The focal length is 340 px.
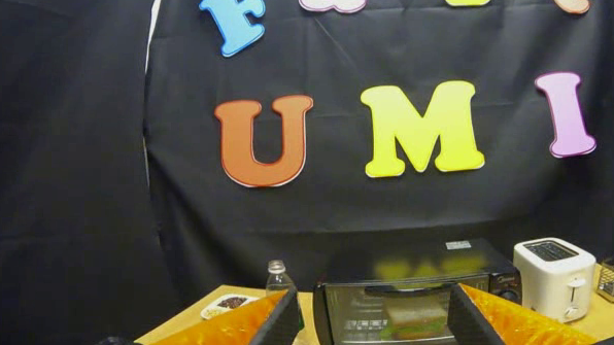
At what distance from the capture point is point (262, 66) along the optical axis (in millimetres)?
977

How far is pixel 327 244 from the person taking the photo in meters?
0.92

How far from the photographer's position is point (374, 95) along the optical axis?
0.90 metres

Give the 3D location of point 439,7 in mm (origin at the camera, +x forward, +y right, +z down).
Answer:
(842, 388, -583)

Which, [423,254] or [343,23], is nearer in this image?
[423,254]

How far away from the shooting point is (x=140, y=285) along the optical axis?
0.90 m

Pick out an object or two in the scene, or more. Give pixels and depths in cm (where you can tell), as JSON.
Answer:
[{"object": "white toaster", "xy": [556, 277], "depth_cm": 41.1}, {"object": "clear bottle", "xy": [278, 277]}, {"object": "black electric oven", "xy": [402, 302], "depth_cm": 46.2}, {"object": "small dish", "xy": [227, 305]}]

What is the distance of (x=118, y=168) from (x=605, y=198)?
1.45 metres

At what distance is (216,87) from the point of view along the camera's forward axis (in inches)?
39.76

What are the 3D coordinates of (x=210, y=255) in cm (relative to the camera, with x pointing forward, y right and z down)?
(102.3, -32.4, 30.8)

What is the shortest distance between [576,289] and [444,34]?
0.85m

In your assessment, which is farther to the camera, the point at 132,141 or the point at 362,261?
the point at 132,141

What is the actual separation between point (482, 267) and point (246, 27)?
1.01m

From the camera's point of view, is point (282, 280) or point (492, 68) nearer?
point (282, 280)

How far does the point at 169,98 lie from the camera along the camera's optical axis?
39.54 inches

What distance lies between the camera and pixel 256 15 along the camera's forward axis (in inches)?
38.47

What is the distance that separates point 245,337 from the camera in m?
0.11

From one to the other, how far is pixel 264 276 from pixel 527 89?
3.322 feet
